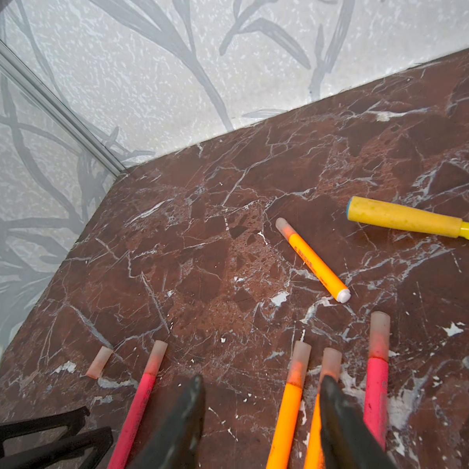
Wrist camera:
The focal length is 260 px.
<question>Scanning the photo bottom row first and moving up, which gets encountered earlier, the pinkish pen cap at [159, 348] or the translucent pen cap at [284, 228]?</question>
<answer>The pinkish pen cap.</answer>
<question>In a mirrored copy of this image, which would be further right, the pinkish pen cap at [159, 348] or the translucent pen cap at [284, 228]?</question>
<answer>The pinkish pen cap.</answer>
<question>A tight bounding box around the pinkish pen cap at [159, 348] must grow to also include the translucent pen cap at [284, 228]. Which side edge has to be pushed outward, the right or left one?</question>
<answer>Right.</answer>
